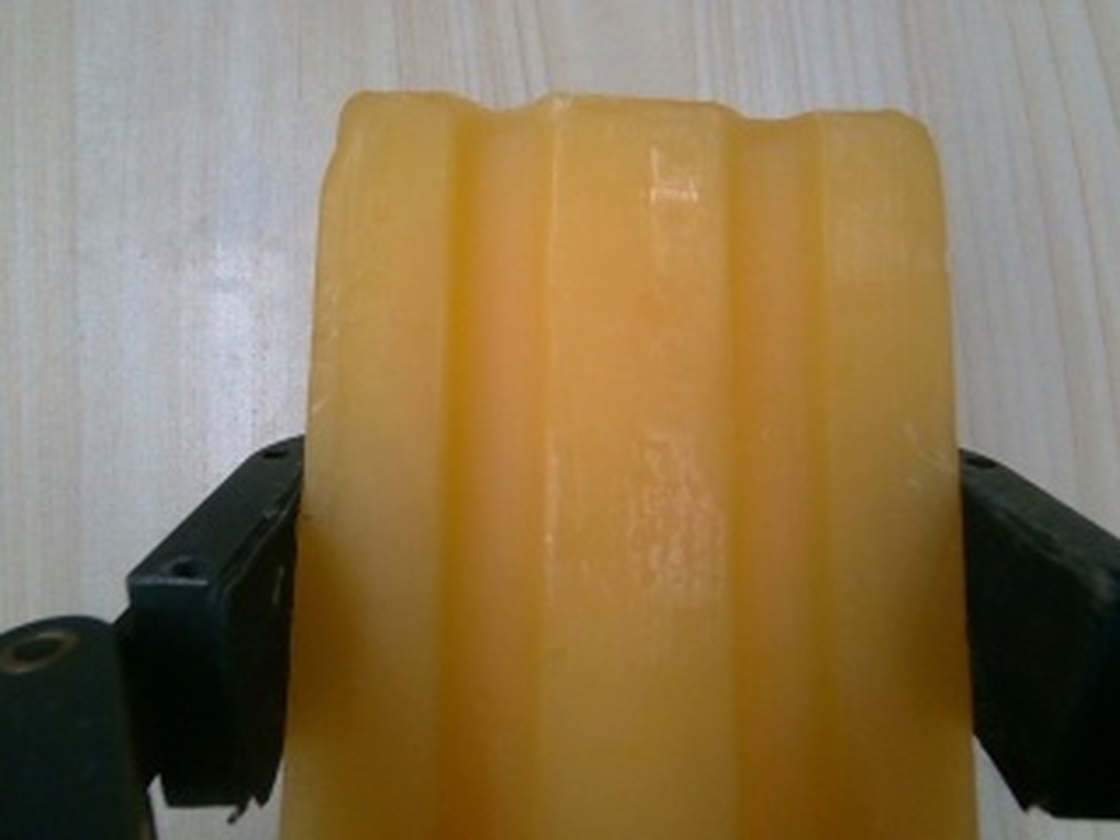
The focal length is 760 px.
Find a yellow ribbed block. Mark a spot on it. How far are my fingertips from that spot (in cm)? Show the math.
Where the fingertips would meet: pixel (597, 463), depth ≈ 11.2 cm
Yellow ribbed block: pixel (628, 645), depth ≈ 7.3 cm
Forward = object depth - fingertip depth = 7.3 - 11.2 = -3.9 cm
Right of the fingertips ≈ 0.0 cm
Down from the fingertips ≈ 1.5 cm
Distance = √(forward² + right² + down²) = √((-3.9)² + 0.0² + 1.5²) = 4.2 cm
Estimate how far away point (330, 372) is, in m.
0.08
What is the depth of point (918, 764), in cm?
7.4
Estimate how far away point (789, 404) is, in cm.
7.7
